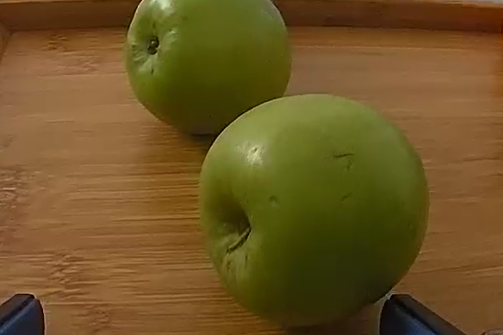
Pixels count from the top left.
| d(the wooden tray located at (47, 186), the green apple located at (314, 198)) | 110 mm |
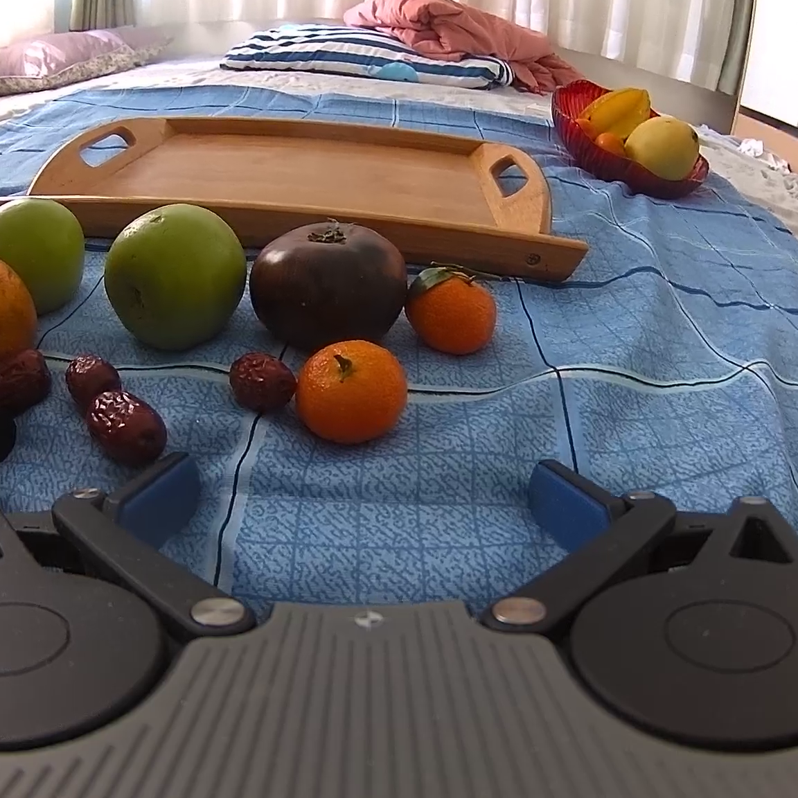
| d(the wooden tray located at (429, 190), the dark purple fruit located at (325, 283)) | 217 mm |
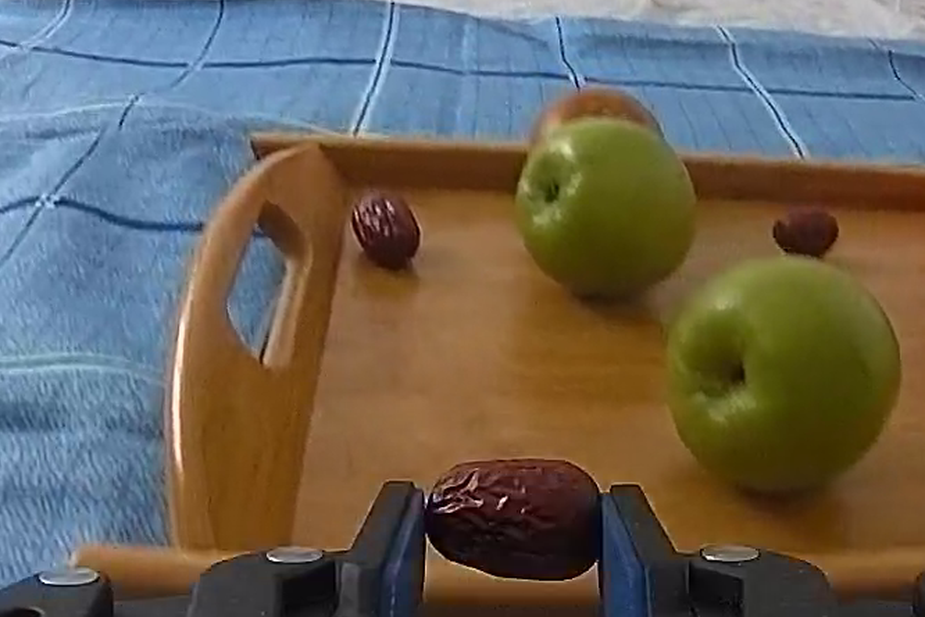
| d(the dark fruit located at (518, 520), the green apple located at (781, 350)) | 112 mm |
